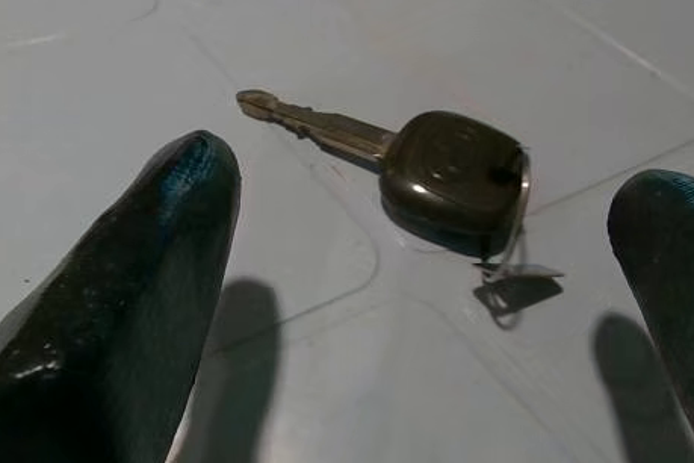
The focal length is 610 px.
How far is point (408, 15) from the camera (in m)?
0.198
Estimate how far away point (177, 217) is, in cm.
7.6
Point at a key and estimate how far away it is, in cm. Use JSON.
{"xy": [449, 170], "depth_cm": 14.0}
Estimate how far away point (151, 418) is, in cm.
7.0
